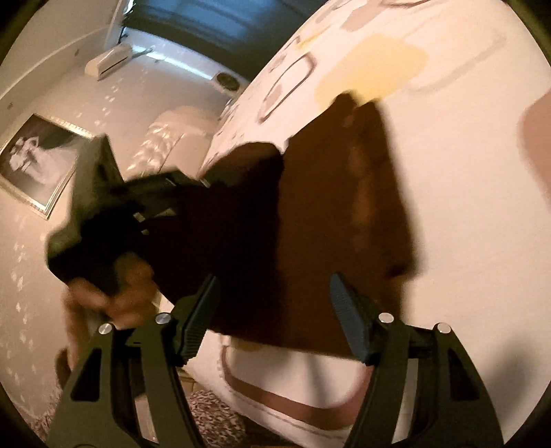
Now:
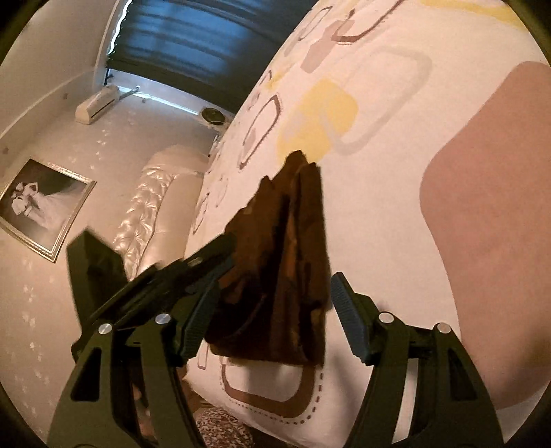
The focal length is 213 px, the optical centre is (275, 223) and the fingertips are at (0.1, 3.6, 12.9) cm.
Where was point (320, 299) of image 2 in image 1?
[403, 263]
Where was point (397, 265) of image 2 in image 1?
[503, 215]
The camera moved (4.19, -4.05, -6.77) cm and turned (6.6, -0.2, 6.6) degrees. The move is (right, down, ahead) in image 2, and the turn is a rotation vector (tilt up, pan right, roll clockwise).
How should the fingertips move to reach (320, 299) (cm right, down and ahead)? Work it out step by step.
In image 1: (403, 263)
Lens distortion: too large to triangulate
Depth by eye ≈ 17.4 cm
Right of the camera ≈ 3.9 cm
Down from the camera ≈ 6.7 cm
From the fingertips = (right, down, depth) - fingertips = (3.9, 6.7, 17.4) - (0.1, 3.6, 12.9) = (3.8, 3.1, 4.5) cm
If I closed now, would that point be between the fingertips? no
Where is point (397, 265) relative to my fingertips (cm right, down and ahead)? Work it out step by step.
In image 1: (503, 215)
Lens distortion: too large to triangulate
Depth by eye ≈ 12.9 cm
Right of the camera ≈ 8.5 cm
Down from the camera ≈ 2.9 cm
From the fingertips = (right, down, depth) - fingertips = (8.5, 2.9, 12.9) - (0.1, 3.6, 12.9) = (8.4, -0.7, 0.0) cm
If I closed now, would that point be between the fingertips? no
